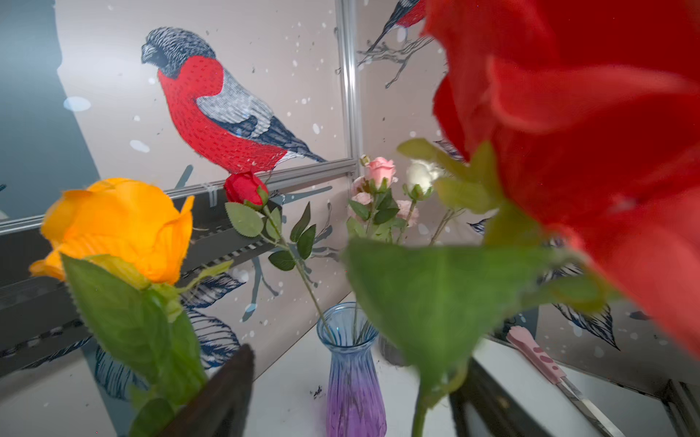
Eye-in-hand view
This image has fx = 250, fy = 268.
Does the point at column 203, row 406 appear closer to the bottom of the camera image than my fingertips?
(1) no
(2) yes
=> (2)
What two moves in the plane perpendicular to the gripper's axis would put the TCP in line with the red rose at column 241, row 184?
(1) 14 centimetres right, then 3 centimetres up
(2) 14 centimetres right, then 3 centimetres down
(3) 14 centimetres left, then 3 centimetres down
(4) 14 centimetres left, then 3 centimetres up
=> (3)
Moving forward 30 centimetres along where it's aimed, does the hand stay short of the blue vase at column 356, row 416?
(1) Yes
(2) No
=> (2)
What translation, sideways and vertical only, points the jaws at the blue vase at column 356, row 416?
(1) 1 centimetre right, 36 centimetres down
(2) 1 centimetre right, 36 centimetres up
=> (1)
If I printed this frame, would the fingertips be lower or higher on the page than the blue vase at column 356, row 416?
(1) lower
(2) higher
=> (2)
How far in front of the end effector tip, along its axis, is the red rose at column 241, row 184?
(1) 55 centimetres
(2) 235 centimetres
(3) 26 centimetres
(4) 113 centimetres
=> (3)
